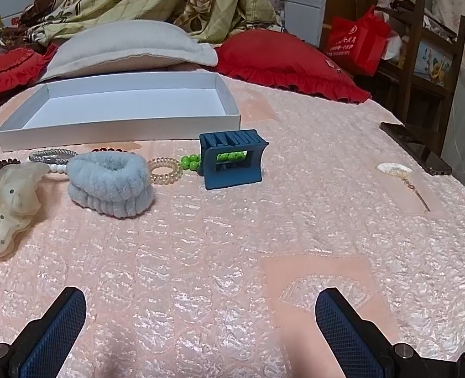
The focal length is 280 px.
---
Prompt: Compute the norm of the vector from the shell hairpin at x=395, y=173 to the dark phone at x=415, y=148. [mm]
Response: 141 millimeters

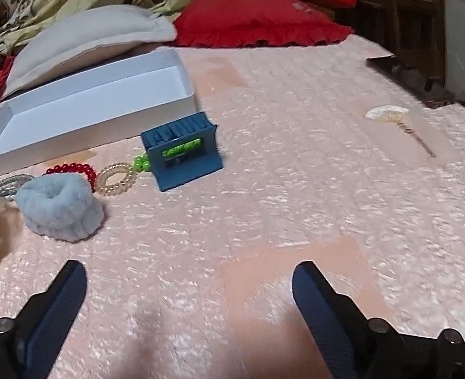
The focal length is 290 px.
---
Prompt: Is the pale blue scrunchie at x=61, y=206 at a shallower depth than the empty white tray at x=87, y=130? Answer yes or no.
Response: yes

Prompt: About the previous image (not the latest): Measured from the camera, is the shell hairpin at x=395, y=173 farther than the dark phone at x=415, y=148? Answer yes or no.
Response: no

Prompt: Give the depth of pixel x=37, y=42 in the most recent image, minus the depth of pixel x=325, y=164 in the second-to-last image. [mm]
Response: 147 millimeters

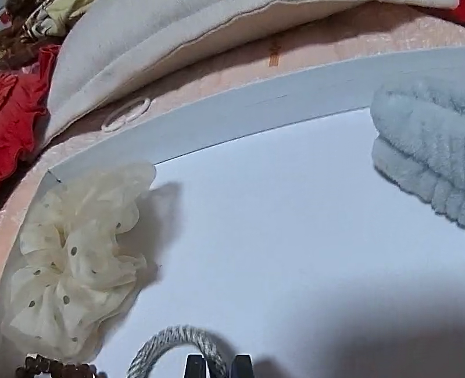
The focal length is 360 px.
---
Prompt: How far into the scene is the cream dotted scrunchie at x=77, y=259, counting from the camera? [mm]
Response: 153 millimeters

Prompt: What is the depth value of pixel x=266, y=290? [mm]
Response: 151 millimeters

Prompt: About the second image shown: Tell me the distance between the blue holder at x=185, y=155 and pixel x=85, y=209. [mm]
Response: 98 millimeters

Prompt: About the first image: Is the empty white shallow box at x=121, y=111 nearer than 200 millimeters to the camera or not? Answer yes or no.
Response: no

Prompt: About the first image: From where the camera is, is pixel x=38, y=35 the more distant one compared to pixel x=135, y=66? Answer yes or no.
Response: yes

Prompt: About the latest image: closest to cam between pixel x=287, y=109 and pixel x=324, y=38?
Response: pixel x=287, y=109

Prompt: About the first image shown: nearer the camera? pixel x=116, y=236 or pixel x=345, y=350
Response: pixel x=345, y=350

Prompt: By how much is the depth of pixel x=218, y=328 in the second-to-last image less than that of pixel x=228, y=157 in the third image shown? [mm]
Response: 58 millimeters

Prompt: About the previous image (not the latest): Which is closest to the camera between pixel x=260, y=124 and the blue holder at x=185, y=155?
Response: the blue holder at x=185, y=155

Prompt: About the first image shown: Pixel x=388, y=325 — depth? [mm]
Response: 176 millimeters

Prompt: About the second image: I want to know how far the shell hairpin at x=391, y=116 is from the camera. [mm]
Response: 320 millimeters

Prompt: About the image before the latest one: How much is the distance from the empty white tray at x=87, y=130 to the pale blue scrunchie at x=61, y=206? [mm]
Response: 139 millimeters

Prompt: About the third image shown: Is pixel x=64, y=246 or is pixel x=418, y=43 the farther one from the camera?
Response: pixel x=418, y=43

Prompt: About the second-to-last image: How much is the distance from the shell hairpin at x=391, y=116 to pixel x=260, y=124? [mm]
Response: 170 millimeters

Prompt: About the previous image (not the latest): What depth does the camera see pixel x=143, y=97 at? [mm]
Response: 392 millimeters

